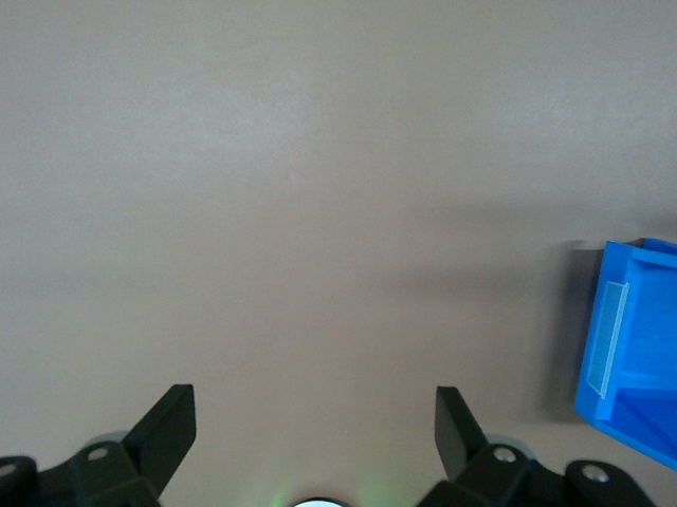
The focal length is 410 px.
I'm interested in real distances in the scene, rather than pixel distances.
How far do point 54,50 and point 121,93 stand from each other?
0.331 ft

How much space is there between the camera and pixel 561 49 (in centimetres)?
49.9

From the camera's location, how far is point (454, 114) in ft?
1.718

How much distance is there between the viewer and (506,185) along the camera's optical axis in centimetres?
53.9

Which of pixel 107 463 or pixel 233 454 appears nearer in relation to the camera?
pixel 107 463

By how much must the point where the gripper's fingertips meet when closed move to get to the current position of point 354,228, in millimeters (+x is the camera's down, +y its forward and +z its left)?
(-103, 401, -29)

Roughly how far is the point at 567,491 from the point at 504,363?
0.540 meters

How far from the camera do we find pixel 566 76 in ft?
1.657

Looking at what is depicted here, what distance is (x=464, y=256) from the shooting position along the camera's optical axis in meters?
0.564

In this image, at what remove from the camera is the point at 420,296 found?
0.580 m

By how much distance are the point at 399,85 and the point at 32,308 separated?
634 millimetres

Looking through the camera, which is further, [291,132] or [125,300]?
[125,300]

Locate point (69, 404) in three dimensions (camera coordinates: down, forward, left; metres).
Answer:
(0.237, 0.659, 0.442)

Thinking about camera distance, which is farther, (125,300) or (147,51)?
(125,300)

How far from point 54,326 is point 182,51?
456 mm

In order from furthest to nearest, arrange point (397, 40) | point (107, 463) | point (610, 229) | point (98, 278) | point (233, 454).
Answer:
point (233, 454) → point (98, 278) → point (610, 229) → point (397, 40) → point (107, 463)

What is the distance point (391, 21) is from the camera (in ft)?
1.655

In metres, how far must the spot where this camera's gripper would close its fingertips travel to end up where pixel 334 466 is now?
0.557

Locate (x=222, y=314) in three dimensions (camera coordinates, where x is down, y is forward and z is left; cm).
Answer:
(8.3, 60.6, 17.6)

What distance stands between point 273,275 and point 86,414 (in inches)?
15.75

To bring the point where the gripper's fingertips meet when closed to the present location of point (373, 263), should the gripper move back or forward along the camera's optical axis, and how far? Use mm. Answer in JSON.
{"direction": "forward", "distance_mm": 410}

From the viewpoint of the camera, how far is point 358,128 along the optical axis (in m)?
0.536

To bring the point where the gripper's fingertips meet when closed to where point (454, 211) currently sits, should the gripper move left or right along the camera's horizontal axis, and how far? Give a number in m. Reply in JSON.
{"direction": "right", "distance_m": 0.162}

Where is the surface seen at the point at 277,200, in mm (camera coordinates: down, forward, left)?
(-79, 563, 88)

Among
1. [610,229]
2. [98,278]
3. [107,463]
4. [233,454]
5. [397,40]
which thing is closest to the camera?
[107,463]

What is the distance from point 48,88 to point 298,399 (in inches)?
22.17

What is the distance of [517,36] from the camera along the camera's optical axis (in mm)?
499
